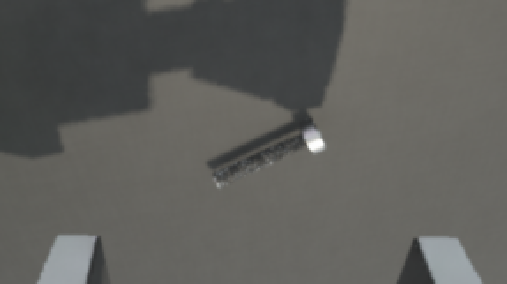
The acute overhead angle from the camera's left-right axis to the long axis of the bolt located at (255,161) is 22°.
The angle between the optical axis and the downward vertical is 49°.
